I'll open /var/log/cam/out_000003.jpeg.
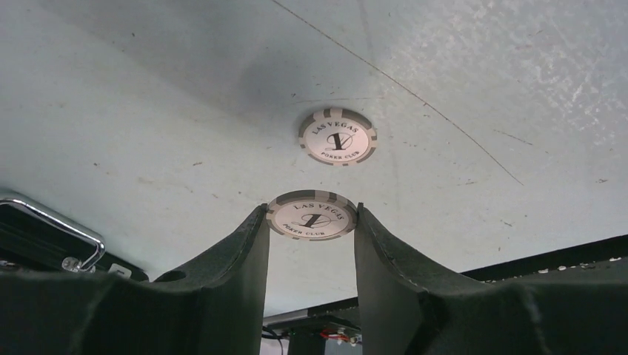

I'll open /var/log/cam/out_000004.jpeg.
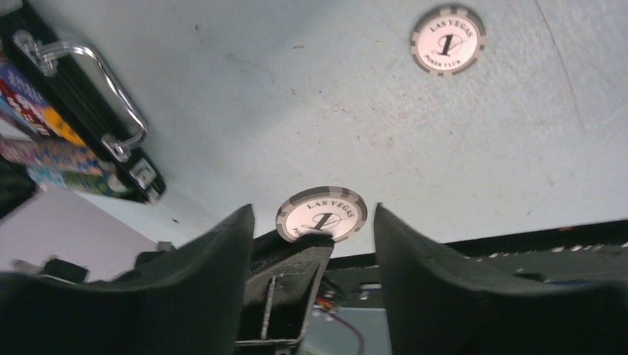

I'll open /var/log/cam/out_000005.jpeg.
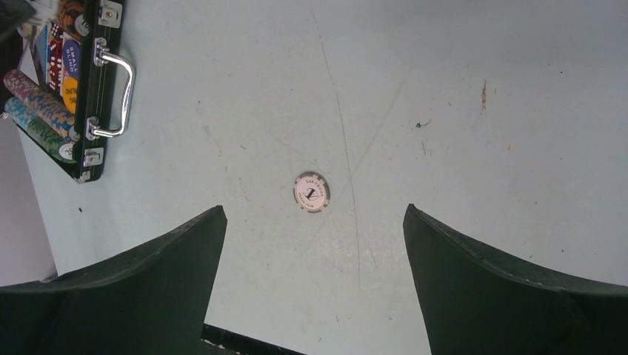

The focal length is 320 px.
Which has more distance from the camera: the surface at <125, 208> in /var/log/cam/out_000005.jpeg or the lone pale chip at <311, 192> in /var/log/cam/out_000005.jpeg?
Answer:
the surface at <125, 208> in /var/log/cam/out_000005.jpeg
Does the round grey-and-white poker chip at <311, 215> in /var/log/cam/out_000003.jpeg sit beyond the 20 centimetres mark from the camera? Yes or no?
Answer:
no
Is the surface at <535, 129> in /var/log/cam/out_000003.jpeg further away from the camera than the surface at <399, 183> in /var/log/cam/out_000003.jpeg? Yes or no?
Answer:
no
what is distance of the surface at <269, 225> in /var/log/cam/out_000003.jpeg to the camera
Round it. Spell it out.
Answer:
twelve centimetres
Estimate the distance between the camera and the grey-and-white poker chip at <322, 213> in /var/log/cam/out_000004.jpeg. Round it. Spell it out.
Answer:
fourteen centimetres
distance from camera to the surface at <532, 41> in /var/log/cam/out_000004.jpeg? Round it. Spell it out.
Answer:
seventeen centimetres
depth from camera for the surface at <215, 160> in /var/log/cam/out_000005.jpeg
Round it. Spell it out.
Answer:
thirty-seven centimetres
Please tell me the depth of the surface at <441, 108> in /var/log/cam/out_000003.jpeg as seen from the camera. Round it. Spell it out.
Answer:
fourteen centimetres
